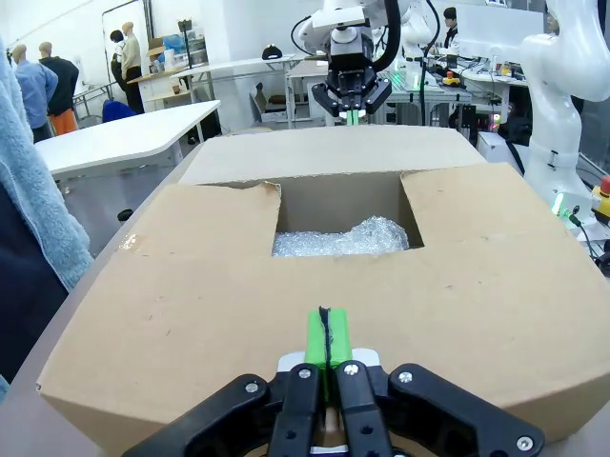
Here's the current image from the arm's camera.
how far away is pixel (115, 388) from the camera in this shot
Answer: 5.5 in
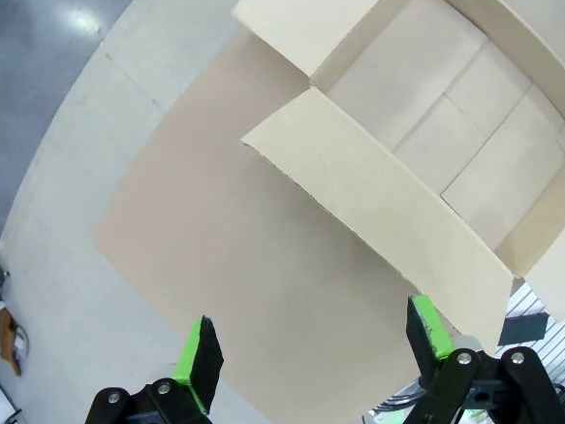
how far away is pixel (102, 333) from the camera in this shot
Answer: 68.3 in
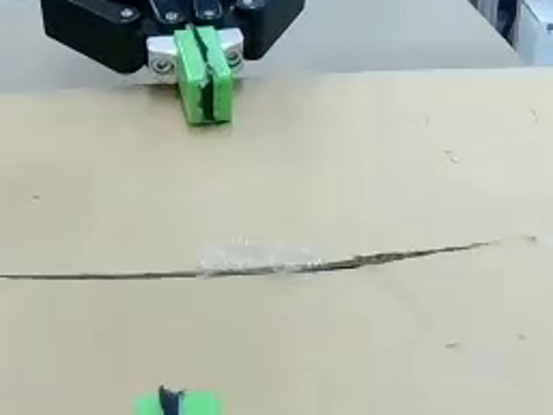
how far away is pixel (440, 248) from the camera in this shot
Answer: 9.1 in
